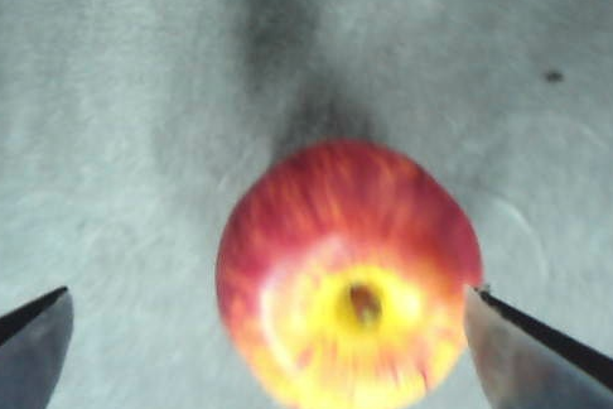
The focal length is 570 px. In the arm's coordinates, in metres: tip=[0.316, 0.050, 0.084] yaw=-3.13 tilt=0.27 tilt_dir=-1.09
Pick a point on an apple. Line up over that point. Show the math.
Apple: at (348, 275)
Going straight down, the gripper lands at: (278, 293)
Offset right in the picture ≈ 0.017 m
Offset up in the picture ≈ 0.005 m
Picture right, in the arm's axes = (cos(yaw), sin(yaw)) = (cos(-3.13), sin(-3.13)) = (-1.000, -0.012)
Picture up, in the arm's axes = (-sin(yaw), cos(yaw)) = (0.012, -1.000)
Move = offset right × picture right + offset up × picture up = 0.017 × (-1.000, -0.012) + 0.005 × (0.012, -1.000) = (-0.017, -0.005) m
Goal = tip + move = (0.316, 0.050) + (-0.017, -0.005) = (0.299, 0.045) m
Length of the move = √((-0.017)² + (-0.005)²) = 0.018 m
Lined up already (within 0.02 m)? 0.018 < 0.02, so yes
